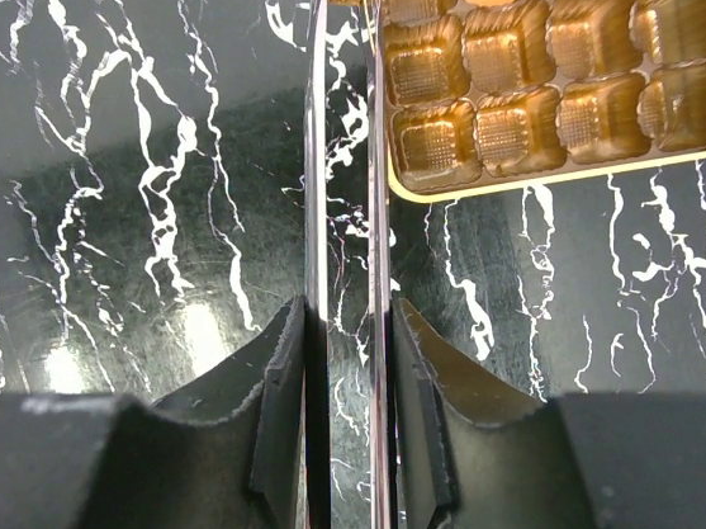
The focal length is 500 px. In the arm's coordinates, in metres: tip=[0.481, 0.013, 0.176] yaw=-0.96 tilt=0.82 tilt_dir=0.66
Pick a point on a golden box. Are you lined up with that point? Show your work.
Golden box: at (553, 170)
Where the gripper would land if lowered vertically: (366, 262)
Error right in the picture ≈ 0.097 m
Error up in the picture ≈ 0.051 m
Picture right, in the arm's axes = (cos(yaw), sin(yaw)) = (cos(-0.96), sin(-0.96)) = (0.574, -0.819)
Picture up, in the arm's axes = (-sin(yaw), cos(yaw)) = (0.819, 0.574)
Move = error right × picture right + error up × picture up = 0.097 × (0.574, -0.819) + 0.051 × (0.819, 0.574) = (0.097, -0.050) m
Goal = tip + move = (0.481, 0.013) + (0.097, -0.050) = (0.578, -0.037) m
Distance to move = √(0.097² + (-0.050)²) = 0.109 m
Lined up (within 0.02 m)? 0.109 ≥ 0.02, so no
